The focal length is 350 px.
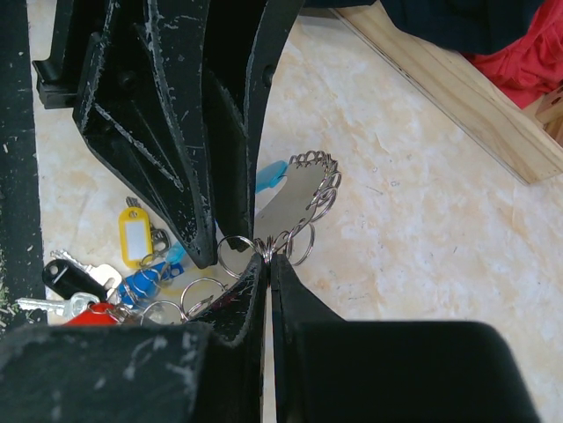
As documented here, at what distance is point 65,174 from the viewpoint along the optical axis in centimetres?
26.4

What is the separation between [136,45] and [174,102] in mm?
26

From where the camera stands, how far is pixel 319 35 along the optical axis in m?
0.370

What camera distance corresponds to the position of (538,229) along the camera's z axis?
388 mm

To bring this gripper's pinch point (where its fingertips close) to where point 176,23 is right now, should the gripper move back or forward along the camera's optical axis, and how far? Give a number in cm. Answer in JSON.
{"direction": "back", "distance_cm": 4.7}

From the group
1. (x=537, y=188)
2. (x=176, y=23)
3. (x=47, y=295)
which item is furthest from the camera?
(x=537, y=188)

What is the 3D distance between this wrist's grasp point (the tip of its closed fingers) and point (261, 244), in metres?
0.009

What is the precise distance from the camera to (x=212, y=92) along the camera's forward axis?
149mm

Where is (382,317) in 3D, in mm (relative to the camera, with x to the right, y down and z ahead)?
(90, 92, 307)

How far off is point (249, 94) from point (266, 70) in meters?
0.013

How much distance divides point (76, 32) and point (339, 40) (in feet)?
1.029

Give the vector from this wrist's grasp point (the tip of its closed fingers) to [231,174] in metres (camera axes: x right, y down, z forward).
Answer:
(-0.019, -0.038, 0.008)

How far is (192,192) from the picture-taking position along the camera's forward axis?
0.133m

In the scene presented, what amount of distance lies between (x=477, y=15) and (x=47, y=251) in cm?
41.5

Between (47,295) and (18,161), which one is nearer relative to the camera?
(47,295)

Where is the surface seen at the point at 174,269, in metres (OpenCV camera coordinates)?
(-0.082, 0.042, 0.266)

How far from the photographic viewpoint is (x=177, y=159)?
130 mm

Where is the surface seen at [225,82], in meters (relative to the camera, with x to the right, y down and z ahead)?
(-0.023, -0.055, 0.143)

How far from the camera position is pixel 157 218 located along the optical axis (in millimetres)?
276

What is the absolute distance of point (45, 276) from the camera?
0.791 ft

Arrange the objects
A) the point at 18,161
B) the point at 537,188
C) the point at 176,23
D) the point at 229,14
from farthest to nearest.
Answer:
1. the point at 537,188
2. the point at 18,161
3. the point at 229,14
4. the point at 176,23

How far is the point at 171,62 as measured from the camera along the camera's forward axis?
107mm

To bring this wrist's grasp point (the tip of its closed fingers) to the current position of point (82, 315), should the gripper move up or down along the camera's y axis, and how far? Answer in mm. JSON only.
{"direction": "down", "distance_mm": 50}

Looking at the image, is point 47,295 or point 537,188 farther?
point 537,188

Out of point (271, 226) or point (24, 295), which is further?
point (24, 295)

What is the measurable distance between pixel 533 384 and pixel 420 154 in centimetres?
25.2

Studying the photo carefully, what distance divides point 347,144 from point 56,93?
26.1cm
